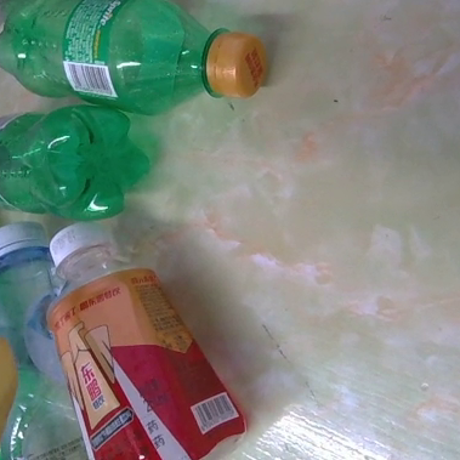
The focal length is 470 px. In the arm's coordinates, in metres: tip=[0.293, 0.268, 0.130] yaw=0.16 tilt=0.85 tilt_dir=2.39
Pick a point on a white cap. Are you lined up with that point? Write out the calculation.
White cap: at (20, 236)
Spot straight below the gripper: (415, 308)
Offset right in the image ~ -0.216 m
Offset up in the image ~ 0.038 m
Image right, in the arm's axes = (cos(yaw), sin(yaw)) = (cos(0.16), sin(0.16)) = (0.987, 0.159)
Image up, in the arm's axes = (-sin(yaw), cos(yaw)) = (-0.159, 0.987)
Move = offset right * image right + offset up * image up = -0.216 * (0.987, 0.159) + 0.038 * (-0.159, 0.987) = (-0.219, 0.003) m
Goal = tip + move = (0.293, 0.268) + (-0.219, 0.003) = (0.074, 0.271) m
Distance to move = sqrt((-0.219)**2 + 0.003**2) = 0.219 m
Lined up (within 0.02 m)? 0.219 >= 0.02, so no
